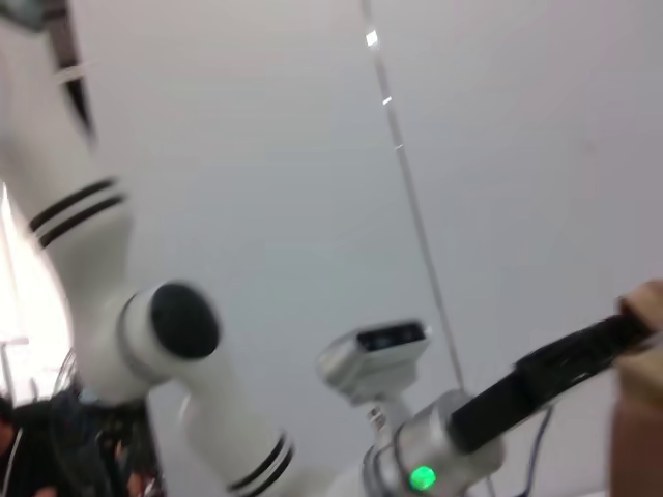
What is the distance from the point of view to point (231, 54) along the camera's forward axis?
852mm

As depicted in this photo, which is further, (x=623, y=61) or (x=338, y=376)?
(x=623, y=61)

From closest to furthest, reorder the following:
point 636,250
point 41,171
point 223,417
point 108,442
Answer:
point 41,171 → point 223,417 → point 636,250 → point 108,442

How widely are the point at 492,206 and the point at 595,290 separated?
16.7cm

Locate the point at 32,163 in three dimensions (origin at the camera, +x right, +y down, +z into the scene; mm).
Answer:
(-204, -58, 423)

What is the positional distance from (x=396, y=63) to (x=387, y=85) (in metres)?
0.032

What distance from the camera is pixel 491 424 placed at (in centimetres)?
43.0

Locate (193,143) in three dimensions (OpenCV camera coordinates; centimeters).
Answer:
(-19.5, -14.3, 84.3)

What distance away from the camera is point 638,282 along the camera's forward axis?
806mm

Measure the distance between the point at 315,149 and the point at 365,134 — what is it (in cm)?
7.0

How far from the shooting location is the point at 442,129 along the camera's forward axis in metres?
0.835

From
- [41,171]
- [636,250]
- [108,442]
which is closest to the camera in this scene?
[41,171]

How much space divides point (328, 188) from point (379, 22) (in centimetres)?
23.7

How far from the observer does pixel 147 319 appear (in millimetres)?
435

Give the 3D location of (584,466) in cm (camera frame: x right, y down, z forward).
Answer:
(30.6, 26.9, 78.7)

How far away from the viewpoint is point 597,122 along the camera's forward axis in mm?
825

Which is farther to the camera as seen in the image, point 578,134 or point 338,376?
point 578,134

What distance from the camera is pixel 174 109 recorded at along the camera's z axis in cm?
84.7

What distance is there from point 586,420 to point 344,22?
607 millimetres

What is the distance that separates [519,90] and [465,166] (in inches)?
4.84

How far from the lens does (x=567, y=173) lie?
82.2 centimetres

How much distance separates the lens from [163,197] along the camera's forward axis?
0.838 metres
